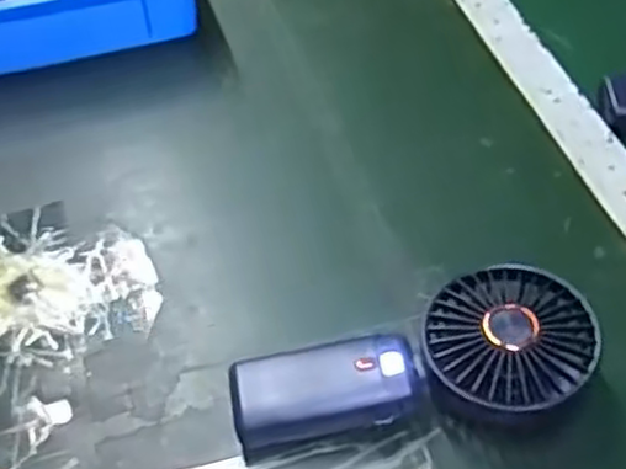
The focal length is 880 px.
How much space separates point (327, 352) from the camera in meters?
0.44

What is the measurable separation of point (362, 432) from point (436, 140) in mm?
225

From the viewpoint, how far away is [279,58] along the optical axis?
2.181 ft

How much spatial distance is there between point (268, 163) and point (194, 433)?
0.666 feet

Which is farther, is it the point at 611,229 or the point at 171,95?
the point at 171,95

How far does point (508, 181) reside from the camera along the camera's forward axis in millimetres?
566

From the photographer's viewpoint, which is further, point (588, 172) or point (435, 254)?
point (588, 172)

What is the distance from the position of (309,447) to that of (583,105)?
1.086 ft

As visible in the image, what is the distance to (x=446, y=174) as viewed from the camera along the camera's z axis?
56.6 centimetres

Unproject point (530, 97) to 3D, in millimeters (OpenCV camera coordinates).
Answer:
(155, -97, 622)

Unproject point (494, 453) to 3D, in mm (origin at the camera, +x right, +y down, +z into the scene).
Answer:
(91, 109, 435)

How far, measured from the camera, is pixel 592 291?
0.50 meters

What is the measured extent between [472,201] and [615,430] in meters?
0.17

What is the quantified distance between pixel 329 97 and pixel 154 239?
0.17 metres

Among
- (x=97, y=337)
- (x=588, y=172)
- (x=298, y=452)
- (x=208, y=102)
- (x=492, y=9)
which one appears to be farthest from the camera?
(x=492, y=9)

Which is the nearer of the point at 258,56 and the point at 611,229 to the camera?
the point at 611,229

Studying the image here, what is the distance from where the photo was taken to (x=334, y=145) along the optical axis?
23.27 inches

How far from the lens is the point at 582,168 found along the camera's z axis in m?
0.58

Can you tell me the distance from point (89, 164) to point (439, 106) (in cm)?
24.3

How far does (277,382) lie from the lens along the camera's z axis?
1.437ft

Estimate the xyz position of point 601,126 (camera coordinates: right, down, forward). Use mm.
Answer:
(198, -74, 598)

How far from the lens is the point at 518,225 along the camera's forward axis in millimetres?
534

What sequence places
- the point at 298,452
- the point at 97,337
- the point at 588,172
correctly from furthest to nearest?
the point at 588,172 → the point at 97,337 → the point at 298,452
